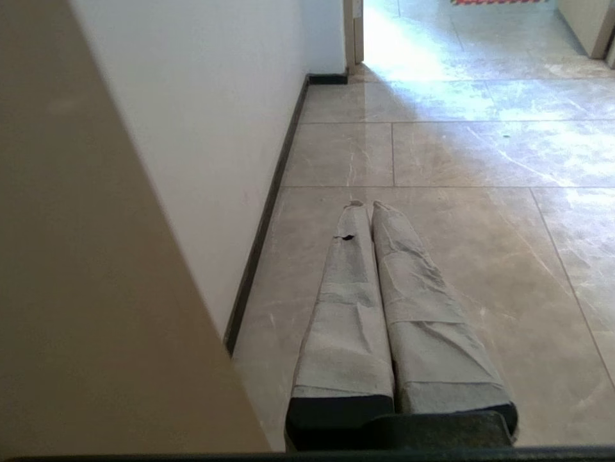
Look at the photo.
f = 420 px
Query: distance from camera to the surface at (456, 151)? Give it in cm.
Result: 137.5 cm
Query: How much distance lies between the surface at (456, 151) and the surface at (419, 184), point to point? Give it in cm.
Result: 22.9 cm
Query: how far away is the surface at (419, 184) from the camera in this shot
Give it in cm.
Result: 126.1 cm
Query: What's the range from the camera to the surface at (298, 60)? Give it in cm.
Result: 162.6 cm
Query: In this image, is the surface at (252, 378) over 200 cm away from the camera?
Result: No
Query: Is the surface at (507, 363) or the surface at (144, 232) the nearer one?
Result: The surface at (144, 232)
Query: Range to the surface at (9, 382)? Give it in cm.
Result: 15.2 cm
